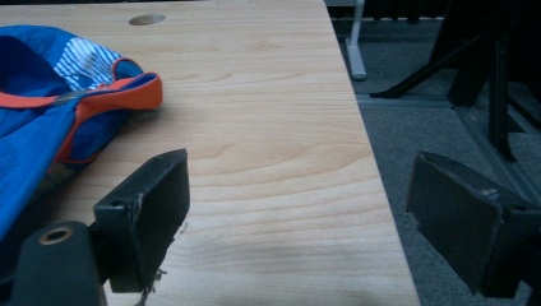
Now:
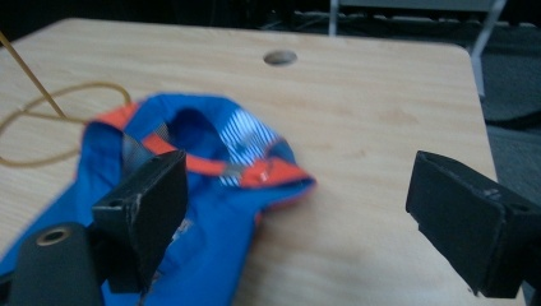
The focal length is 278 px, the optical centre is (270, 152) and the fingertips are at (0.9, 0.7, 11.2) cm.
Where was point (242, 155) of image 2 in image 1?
[85, 85]
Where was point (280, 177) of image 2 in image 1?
[119, 85]
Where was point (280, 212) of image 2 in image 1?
[133, 129]
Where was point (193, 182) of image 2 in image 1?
[21, 118]
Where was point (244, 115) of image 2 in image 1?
[82, 42]
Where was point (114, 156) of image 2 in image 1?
out of view
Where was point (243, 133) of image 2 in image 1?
[82, 60]
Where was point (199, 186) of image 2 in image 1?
[28, 120]
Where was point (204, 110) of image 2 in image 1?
[28, 39]
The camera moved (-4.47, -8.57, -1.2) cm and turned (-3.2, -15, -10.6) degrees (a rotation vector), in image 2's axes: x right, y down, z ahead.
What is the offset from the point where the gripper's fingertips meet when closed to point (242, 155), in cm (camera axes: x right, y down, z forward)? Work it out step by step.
Match in image 1: (85, 85)
Lens distortion: small
With the camera's turn undone = (85, 85) rotated by (3.2, 15, 10.6) degrees = (188, 54)
Parallax in y = 54 - 155 = -101 px
Pixels from centre = 54 - 152 = -98 px
Depth = (focal length * move down - pixels from centre * move ahead) / parallax = (278 * (-8.57) - (-98) * (-1.2)) / (-101) = (-2382.46 - 117.6) / (-101) = -2500.06 / (-101) = 24.8 cm
Right of the camera = (x - centre x) * depth / focal length = (242 - 270) * 24.8 / 278 = -2.5 cm
Down from the camera = (y - centre y) * depth / focal length = (155 - 152) * 24.8 / 278 = 0.3 cm
From the fingertips = (right, down, depth) - fingertips = (-2.5, 0.3, 24.8) - (0.9, 0.7, 11.2) = (-3.4, -0.4, 13.6) cm
Between the fingers? no
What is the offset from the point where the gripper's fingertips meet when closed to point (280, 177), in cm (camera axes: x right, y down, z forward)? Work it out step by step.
Match in image 1: (119, 85)
Lens distortion: small
With the camera's turn undone = (119, 85) rotated by (3.2, 15, 10.6) degrees = (216, 57)
Parallax in y = 57 - 177 = -120 px
Pixels from centre = 57 - 152 = -95 px
Depth = (focal length * move down - pixels from centre * move ahead) / parallax = (278 * (-8.57) - (-95) * (-1.2)) / (-120) = (-2382.46 - 114) / (-120) = -2496.46 / (-120) = 20.8 cm
Right of the camera = (x - centre x) * depth / focal length = (280 - 270) * 20.8 / 278 = 0.7 cm
Down from the camera = (y - centre y) * depth / focal length = (177 - 152) * 20.8 / 278 = 1.9 cm
From the fingertips = (right, down, depth) - fingertips = (0.7, 1.9, 20.8) - (0.9, 0.7, 11.2) = (-0.2, 1.2, 9.6) cm
Between the fingers? no
